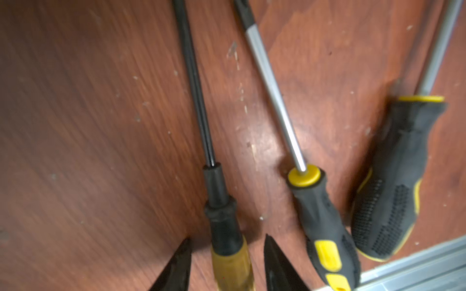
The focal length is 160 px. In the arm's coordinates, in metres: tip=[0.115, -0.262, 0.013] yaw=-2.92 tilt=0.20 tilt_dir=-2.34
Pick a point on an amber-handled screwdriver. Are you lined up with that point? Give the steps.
Amber-handled screwdriver: pixel (231, 267)
Where the gripper would land: (230, 239)
Offset right in the image ~ -0.003 m
Offset up in the image ~ 0.000 m
Image right, in the arm's axes = (cos(yaw), sin(yaw)) = (cos(-2.92), sin(-2.92)) = (-0.976, -0.220)
Image up, in the arm's axes = (-sin(yaw), cos(yaw)) = (0.220, -0.976)
Move = offset right * image right + offset up * image up = -0.003 * (-0.976, -0.220) + 0.000 * (0.220, -0.976) = (0.003, 0.001) m
Goal = tip + move = (0.115, -0.262) + (0.003, 0.001) = (0.118, -0.261) m
Distance to move = sqrt(0.003**2 + 0.001**2) = 0.003 m
Lined up (within 0.02 m)? 0.003 < 0.02, so yes
